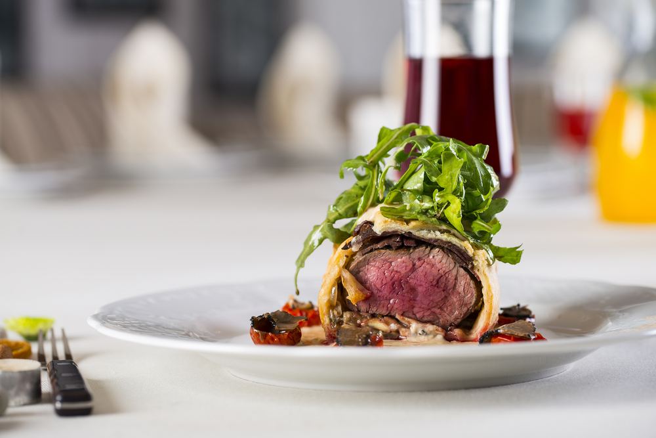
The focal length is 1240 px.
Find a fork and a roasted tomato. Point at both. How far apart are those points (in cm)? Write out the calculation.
Fork: pixel (65, 379), depth ~ 60.4 cm
Roasted tomato: pixel (512, 333), depth ~ 63.3 cm
Offset across the image ~ 22.2 cm
Depth offset = 63.3 - 60.4 = 2.9 cm
Total distance = sqrt(offset across the image**2 + depth offset**2) = sqrt(22.2**2 + 2.9**2) = 22.4 cm
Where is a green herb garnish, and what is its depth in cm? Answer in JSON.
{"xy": [420, 190], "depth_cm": 68.4}
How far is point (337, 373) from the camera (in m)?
0.598
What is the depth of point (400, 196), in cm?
69.9
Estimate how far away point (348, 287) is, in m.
0.710
